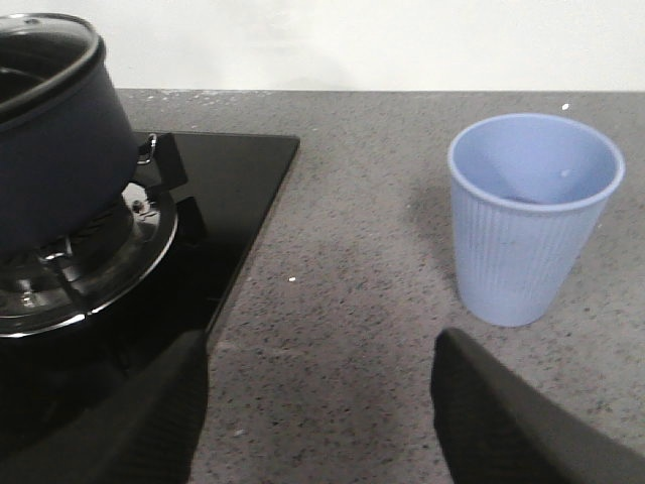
Prompt: For my lab report, what is the width of the pale blue ribbed cup?
Response: ~7.4 centimeters

Prompt: what length is the pale blue ribbed cup
Response: ~11.7 centimeters

